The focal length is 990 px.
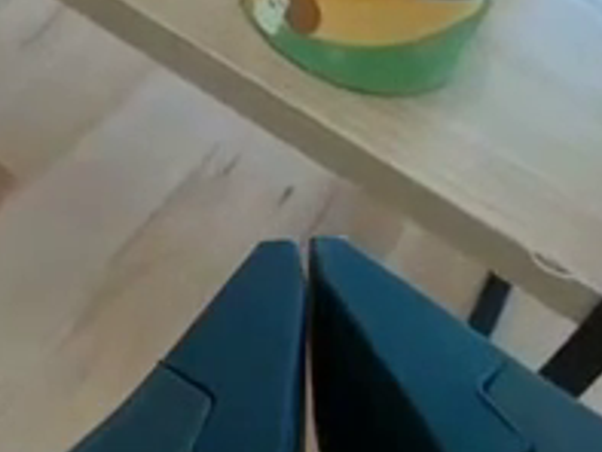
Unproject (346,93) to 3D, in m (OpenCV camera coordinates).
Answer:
(0.011, -0.033, 0.245)

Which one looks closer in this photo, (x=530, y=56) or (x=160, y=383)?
(x=160, y=383)

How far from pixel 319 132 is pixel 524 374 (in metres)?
0.165

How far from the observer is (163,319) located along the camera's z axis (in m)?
0.362

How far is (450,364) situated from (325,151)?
0.165m

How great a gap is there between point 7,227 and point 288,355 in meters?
0.303

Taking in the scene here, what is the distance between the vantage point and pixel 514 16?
29.7 centimetres

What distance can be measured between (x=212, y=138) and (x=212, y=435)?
1.218ft

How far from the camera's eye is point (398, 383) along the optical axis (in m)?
0.075

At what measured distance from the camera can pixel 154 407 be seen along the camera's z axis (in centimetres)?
6.9

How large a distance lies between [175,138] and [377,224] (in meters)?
0.094

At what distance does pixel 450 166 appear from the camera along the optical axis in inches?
9.52

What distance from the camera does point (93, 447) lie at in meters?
0.065

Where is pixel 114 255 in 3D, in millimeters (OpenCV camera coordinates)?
(-71, 10, 372)

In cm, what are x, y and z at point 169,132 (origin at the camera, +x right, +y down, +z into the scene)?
(-5.7, -4.1, 42.3)

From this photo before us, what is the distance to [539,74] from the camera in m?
0.281

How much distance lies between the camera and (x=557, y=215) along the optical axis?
24.3cm

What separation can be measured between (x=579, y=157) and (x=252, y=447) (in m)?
0.213

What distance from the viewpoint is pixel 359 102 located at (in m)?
0.245
